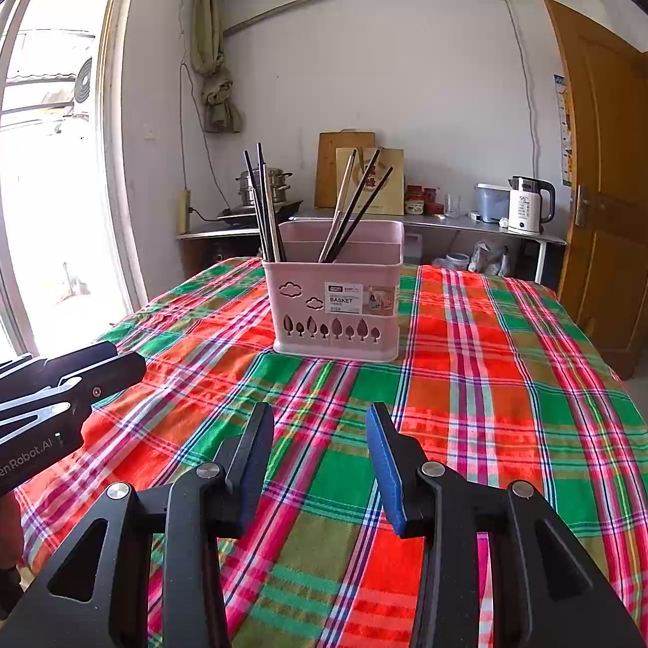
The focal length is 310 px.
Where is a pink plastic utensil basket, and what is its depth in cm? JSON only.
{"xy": [337, 309], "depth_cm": 31.8}
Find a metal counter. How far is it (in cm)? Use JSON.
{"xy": [444, 222], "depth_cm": 116.2}
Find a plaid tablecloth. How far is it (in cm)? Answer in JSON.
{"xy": [494, 389], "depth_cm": 26.6}
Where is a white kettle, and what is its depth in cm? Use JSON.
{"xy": [527, 205], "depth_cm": 91.7}
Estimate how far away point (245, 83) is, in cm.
135.1
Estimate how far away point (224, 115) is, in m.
1.405
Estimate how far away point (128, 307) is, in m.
1.356
